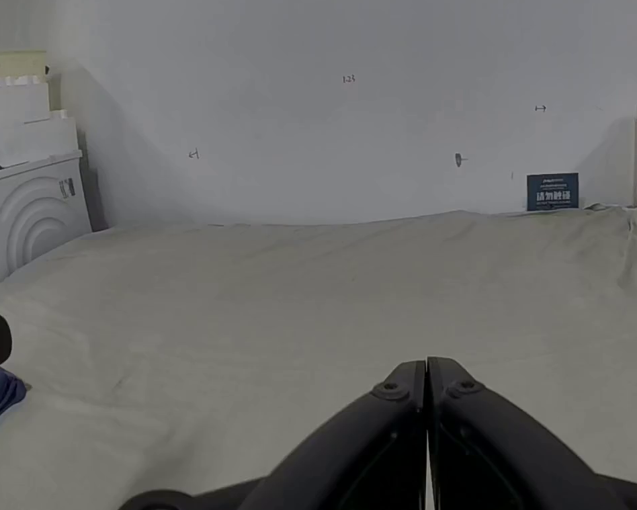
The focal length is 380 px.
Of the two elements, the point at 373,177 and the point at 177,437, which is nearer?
the point at 177,437

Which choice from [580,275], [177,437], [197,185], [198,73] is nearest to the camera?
[177,437]

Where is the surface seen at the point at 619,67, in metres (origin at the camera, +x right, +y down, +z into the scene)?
(0.908, -0.576, 0.814)

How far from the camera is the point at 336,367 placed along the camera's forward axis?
53.6 centimetres

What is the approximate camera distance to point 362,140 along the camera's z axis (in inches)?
46.82

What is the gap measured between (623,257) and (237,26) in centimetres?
137.2

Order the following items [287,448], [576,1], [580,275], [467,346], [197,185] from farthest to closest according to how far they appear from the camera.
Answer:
[197,185], [576,1], [580,275], [467,346], [287,448]

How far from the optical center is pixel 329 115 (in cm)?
119.7

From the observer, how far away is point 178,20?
126.1 centimetres

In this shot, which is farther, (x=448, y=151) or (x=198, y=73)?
(x=198, y=73)

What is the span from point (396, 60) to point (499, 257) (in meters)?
0.70

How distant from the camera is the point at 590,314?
0.49 metres

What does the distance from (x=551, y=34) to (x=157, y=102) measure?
4.821ft

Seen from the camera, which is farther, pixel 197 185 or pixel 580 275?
pixel 197 185

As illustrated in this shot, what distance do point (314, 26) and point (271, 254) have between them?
0.74 meters

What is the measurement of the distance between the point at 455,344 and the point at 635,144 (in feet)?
3.18

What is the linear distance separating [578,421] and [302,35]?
1.26 m

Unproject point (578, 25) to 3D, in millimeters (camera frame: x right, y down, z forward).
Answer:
(758, -703, 819)

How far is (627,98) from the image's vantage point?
2.754ft

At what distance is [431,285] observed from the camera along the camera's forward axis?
708mm

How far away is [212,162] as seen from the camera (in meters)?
1.41

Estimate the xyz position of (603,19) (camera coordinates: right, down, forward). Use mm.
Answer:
(839, -727, 778)

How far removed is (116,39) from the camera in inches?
54.69
